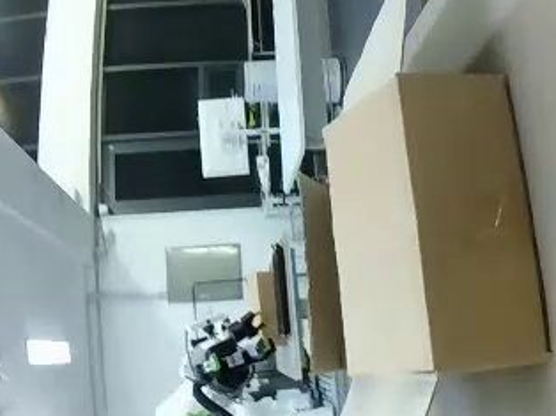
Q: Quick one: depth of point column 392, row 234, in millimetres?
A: It's roughly 504mm from the lens.
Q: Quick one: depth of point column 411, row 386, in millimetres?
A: It's roughly 517mm from the lens.
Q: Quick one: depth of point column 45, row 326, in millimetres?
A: It's roughly 4105mm from the lens.
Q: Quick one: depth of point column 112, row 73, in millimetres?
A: It's roughly 5681mm from the lens.
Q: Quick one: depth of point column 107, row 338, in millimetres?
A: It's roughly 5429mm from the lens.
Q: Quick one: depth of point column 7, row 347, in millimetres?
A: It's roughly 3451mm from the lens.
